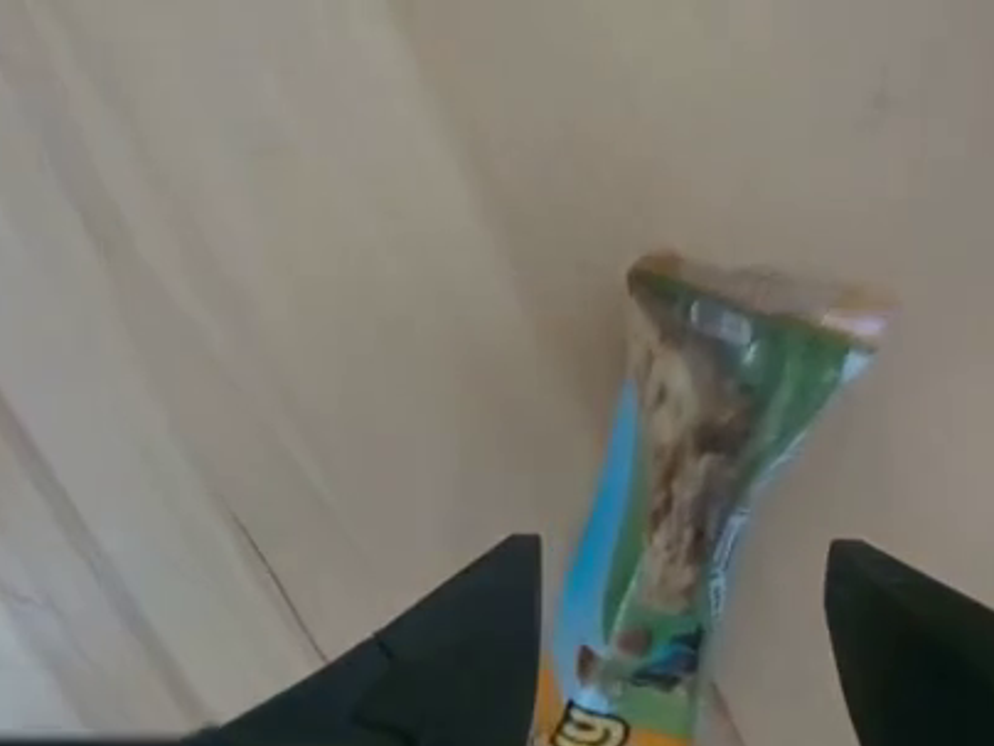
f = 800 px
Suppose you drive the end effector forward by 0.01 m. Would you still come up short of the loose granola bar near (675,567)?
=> yep
